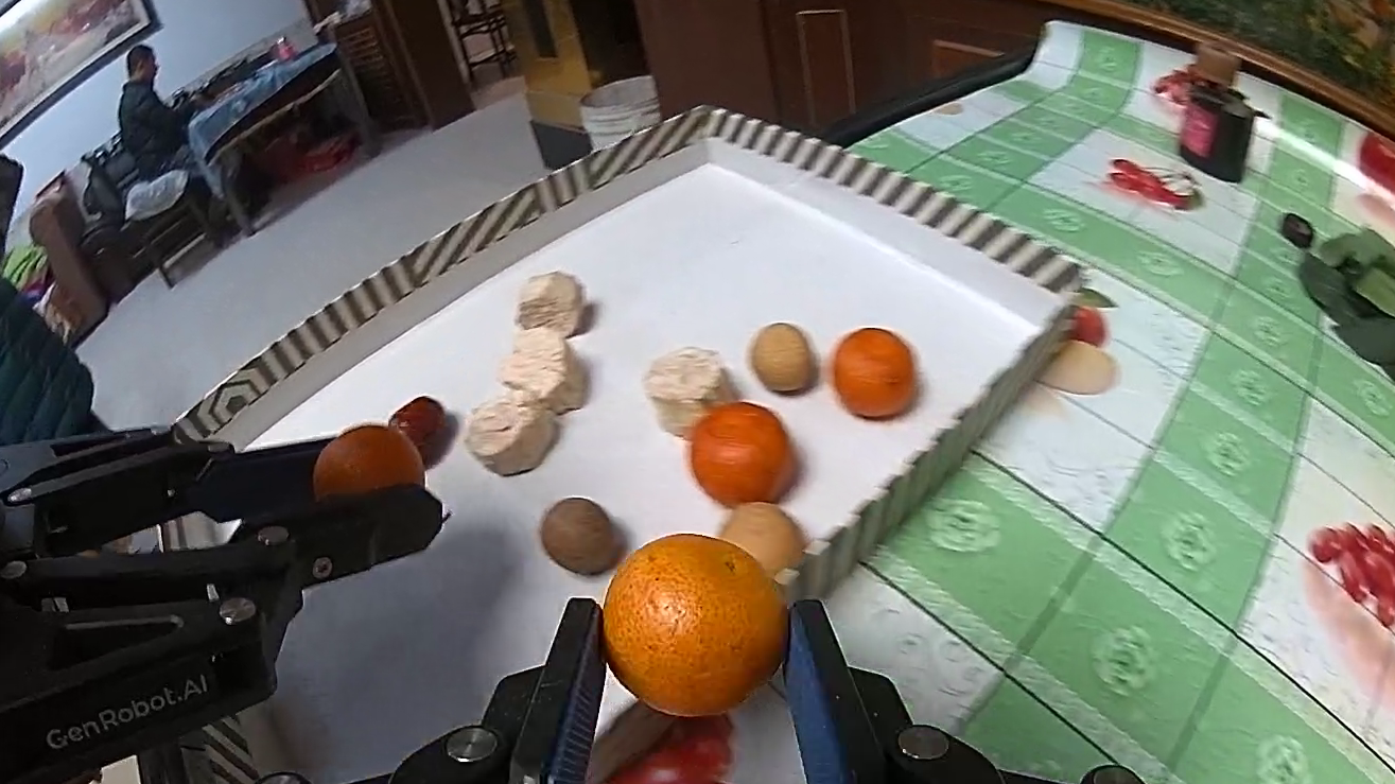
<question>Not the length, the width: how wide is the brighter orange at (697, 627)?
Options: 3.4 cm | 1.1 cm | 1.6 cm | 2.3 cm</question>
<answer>3.4 cm</answer>
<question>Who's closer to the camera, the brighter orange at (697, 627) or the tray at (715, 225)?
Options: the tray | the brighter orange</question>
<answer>the brighter orange</answer>
